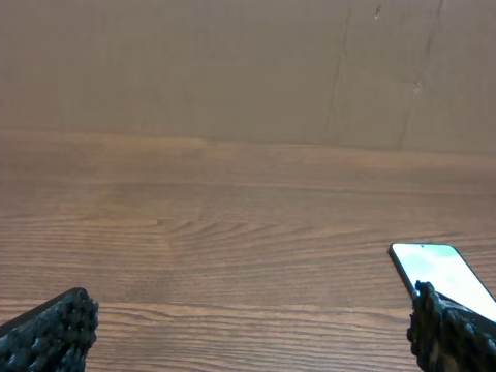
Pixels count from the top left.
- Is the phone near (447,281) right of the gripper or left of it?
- right
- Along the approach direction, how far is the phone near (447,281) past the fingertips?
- Looks like 18.7 centimetres.
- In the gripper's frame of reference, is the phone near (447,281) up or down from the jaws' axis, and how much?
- It's 16.0 centimetres down in the gripper's frame.
